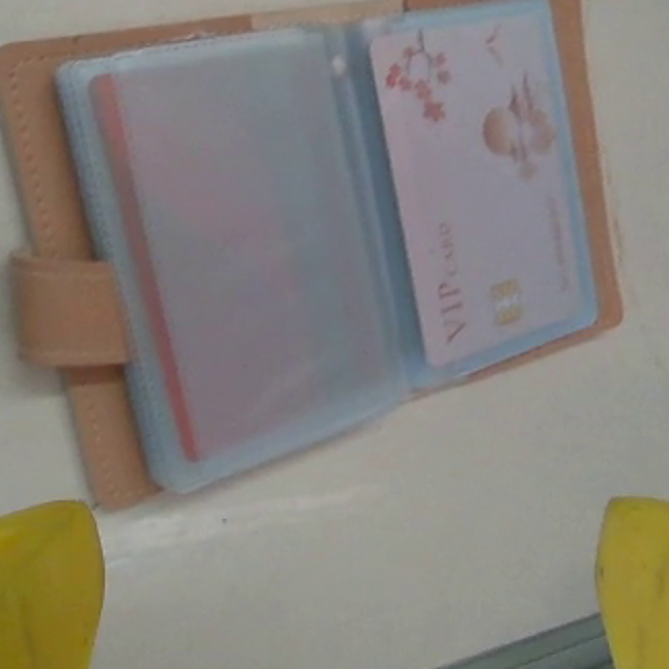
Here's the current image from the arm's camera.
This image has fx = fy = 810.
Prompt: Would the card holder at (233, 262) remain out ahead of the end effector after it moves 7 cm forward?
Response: yep

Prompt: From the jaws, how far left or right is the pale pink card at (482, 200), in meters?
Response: 0.04 m to the right.

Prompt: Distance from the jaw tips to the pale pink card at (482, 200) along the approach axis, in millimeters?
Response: Roughly 132 mm ahead of the tips.

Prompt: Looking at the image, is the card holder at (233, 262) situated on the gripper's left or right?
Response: Going by the photo, left.

